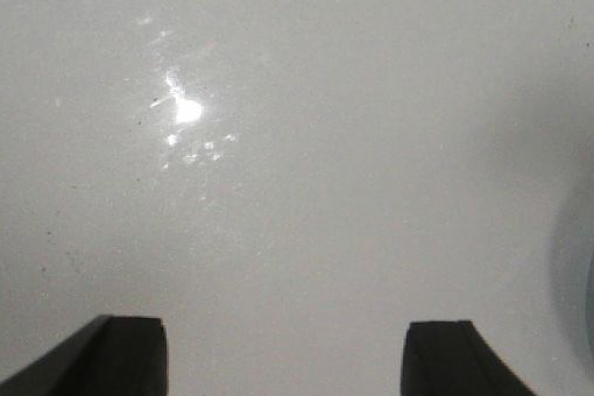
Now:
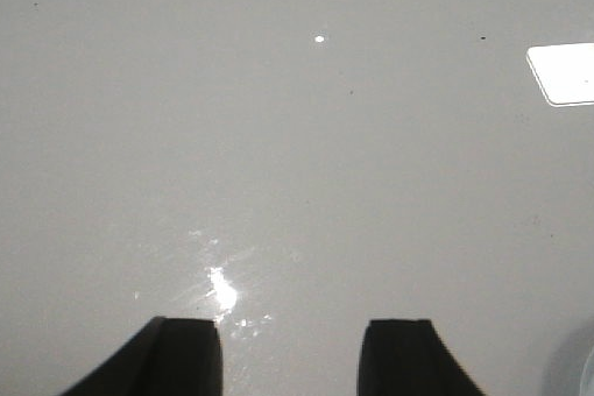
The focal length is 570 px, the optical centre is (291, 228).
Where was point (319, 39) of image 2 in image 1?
out of view
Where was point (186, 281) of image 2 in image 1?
[123, 87]
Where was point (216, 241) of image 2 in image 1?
[160, 35]
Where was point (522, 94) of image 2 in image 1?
out of view
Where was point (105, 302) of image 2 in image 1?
[16, 110]
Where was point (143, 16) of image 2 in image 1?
out of view
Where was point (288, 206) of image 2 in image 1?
out of view
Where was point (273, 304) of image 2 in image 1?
[235, 121]
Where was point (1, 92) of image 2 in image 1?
out of view
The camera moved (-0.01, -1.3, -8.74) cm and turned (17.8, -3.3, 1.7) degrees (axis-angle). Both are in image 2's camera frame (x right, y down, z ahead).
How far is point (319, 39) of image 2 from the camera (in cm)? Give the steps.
Match in image 1: out of view, so can't triangulate
Estimated depth ≈ 62.1 cm
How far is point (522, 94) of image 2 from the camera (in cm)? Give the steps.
Match in image 1: out of view, so can't triangulate
Estimated depth ≈ 56.6 cm
